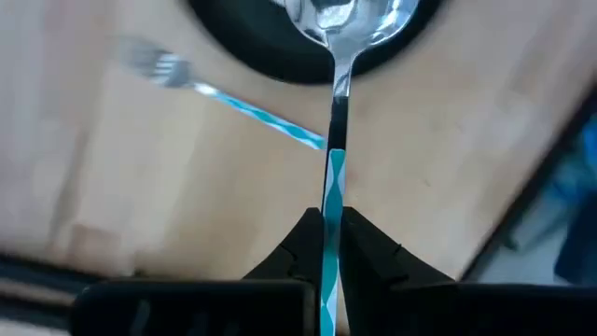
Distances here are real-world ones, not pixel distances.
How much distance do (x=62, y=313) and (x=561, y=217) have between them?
0.62m

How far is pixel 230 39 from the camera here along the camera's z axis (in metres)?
0.28

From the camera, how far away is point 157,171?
1.023ft

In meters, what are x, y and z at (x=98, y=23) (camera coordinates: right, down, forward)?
(-0.179, -0.130, 0.263)

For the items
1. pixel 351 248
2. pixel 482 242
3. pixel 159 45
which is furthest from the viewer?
pixel 482 242

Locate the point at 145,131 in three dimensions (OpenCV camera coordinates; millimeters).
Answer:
(-154, -40, 297)

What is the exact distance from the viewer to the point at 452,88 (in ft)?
1.04

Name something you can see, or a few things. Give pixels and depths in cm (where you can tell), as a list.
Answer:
- spoon [333, 111]
- fork [224, 101]: 29.6 cm
- black plate [279, 64]: 28.8 cm

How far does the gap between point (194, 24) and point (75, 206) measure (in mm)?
225

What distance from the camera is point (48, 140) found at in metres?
0.29

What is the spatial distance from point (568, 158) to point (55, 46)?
56.0cm

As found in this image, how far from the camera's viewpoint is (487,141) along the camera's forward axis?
1.129 ft

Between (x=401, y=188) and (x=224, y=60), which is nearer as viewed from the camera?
(x=224, y=60)

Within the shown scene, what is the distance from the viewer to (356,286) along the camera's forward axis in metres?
0.07

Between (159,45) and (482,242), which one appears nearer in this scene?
(159,45)

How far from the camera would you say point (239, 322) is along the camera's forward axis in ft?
0.12

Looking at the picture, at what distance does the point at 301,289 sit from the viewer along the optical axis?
0.113 feet

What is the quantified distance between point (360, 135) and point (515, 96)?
0.18m
